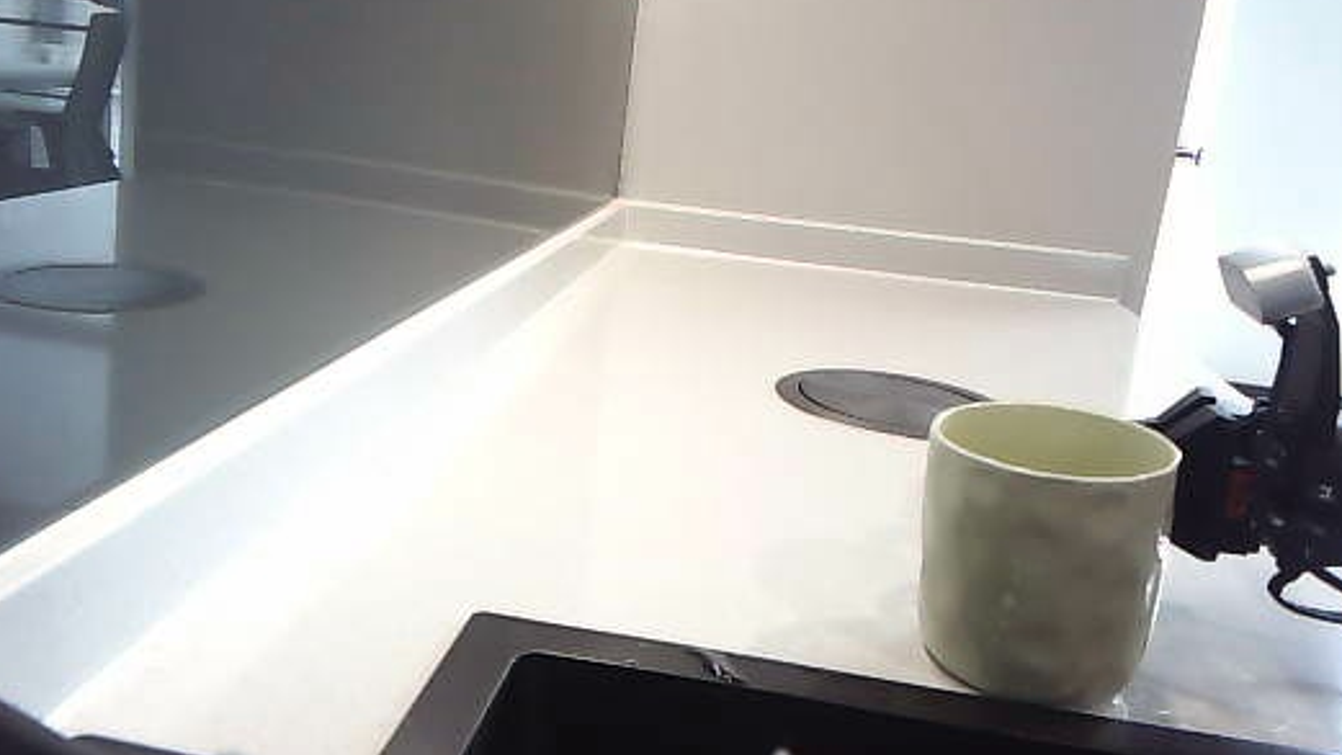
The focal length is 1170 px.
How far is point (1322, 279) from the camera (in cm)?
46.9
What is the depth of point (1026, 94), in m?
1.292
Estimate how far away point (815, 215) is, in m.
1.356
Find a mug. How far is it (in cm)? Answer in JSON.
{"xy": [1047, 498], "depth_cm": 41.9}
